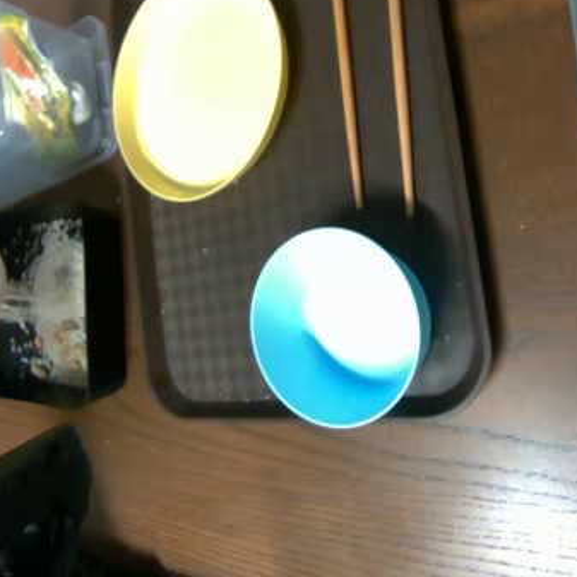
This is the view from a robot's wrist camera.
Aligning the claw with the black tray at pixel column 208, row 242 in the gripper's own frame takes 4 inches to the left and 4 inches down.
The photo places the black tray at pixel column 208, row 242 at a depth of 18 inches.
